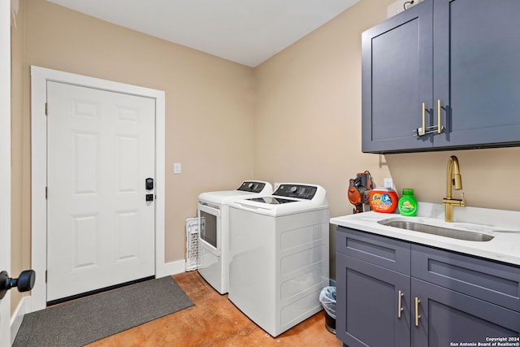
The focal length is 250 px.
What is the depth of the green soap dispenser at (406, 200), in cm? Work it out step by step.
Edges: (408, 188), (408, 216)
True size: about 19.9 cm
Size in pixels = 216 - 188 = 28 px
Distance from the camera = focal length * true size / size in pixels = 250 * 19.9 / 28 = 177.7 cm
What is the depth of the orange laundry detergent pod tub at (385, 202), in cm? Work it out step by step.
Edges: (368, 200), (398, 200)
True size: about 23.0 cm
Size in pixels = 398 - 368 = 30 px
Distance from the camera = focal length * true size / size in pixels = 250 * 23.0 / 30 = 191.7 cm
